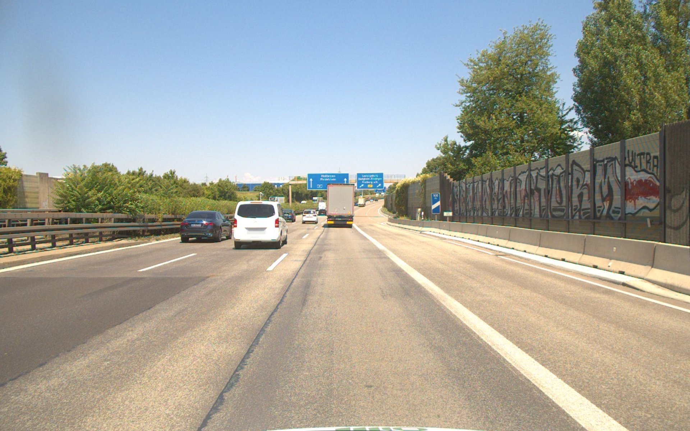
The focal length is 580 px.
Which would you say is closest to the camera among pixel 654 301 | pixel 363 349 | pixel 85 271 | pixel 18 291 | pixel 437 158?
pixel 363 349

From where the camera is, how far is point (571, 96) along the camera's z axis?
42.1m

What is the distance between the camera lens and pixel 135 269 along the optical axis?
15.4 meters

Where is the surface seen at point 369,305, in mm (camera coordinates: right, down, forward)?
(314, 1466, 9510)

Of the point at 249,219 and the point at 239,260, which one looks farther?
the point at 249,219

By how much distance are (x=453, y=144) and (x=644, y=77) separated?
15024 mm

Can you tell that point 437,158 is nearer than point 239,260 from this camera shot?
No

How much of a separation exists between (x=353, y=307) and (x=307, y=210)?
192 feet

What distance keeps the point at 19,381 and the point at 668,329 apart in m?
7.79

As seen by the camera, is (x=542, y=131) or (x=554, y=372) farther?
(x=542, y=131)

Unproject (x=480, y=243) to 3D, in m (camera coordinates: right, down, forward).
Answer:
(5.81, 1.35, 26.02)

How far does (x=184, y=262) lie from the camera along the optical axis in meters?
17.6

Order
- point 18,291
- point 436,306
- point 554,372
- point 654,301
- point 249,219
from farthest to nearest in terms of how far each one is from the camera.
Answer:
point 249,219
point 18,291
point 654,301
point 436,306
point 554,372

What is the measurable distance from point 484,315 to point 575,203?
1270cm

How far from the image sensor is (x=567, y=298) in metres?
10.7

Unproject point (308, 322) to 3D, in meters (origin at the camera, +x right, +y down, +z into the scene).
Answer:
(-0.59, 1.47, 8.09)

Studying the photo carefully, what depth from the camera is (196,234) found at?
84.8ft

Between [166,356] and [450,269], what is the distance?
10532 mm

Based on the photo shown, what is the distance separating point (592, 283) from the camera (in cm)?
1276

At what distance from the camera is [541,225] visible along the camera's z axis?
23243 mm

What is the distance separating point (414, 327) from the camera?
7868 mm

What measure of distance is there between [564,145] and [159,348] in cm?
3910

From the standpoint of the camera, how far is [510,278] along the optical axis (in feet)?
44.6
